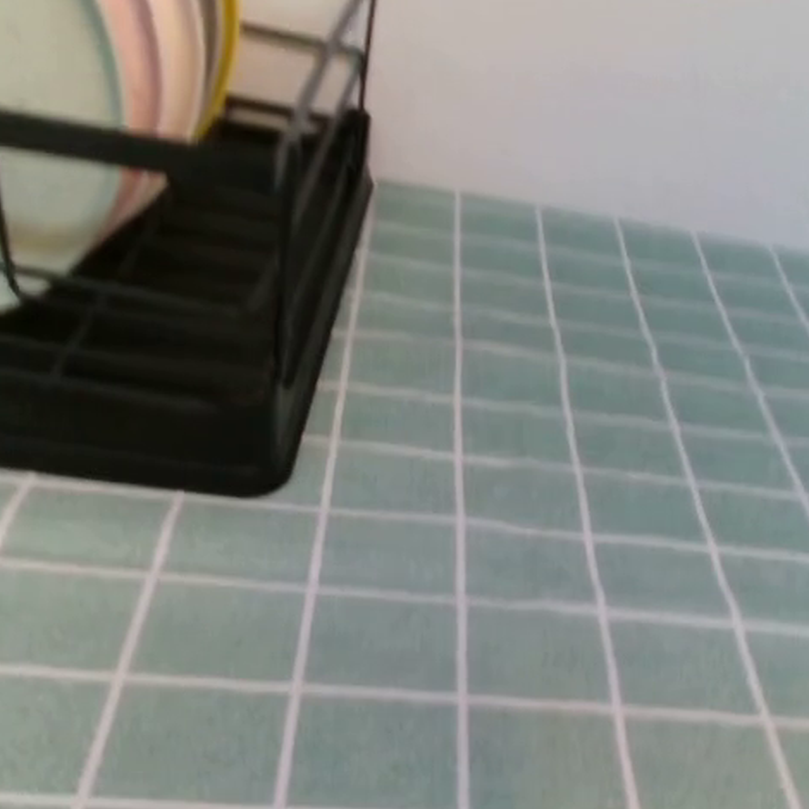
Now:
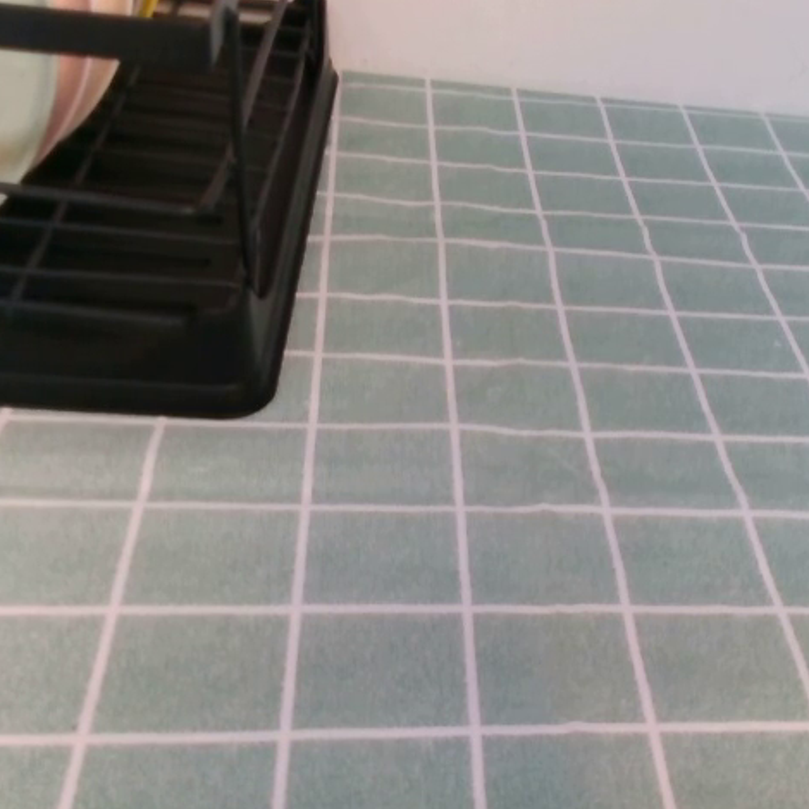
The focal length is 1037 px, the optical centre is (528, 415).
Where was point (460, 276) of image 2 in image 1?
[475, 377]
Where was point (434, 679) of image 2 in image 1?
[426, 766]
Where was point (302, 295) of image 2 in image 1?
[323, 384]
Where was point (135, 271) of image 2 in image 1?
[168, 353]
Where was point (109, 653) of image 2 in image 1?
[113, 717]
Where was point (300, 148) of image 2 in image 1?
[332, 249]
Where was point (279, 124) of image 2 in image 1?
[315, 226]
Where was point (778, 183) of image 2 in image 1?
[782, 313]
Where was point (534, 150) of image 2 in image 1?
[552, 265]
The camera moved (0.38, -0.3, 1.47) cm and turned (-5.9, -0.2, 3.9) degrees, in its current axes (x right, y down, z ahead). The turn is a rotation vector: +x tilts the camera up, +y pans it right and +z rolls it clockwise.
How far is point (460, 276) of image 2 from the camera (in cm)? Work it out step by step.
In image 1: (475, 377)
Lens distortion: small
Corrected for the turn = (475, 377) rotated by (5.9, 0.2, -3.9) degrees = (472, 273)
Shift in x = 472 - 460 = 12 px
Pixels from centre = 472 - 528 = -56 px
Depth = (focal length * move right - pixels from centre * move ahead) / shift = (1037 * 0.38 - (-56) * 1.47) / 12 = (394.06 - (-82.32)) / 12 = 476.38 / 12 = 39.7 cm
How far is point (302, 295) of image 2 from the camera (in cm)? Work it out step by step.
In image 1: (323, 384)
Lens distortion: small
Corrected for the turn = (323, 384) rotated by (5.9, 0.2, -3.9) degrees = (320, 291)
Shift in x = 320 - 302 = 18 px
Pixels from centre = 320 - 528 = -208 px
Depth = (focal length * move right - pixels from centre * move ahead) / shift = (1037 * 0.38 - (-208) * 1.47) / 18 = (394.06 - (-305.76)) / 18 = 699.82 / 18 = 38.9 cm
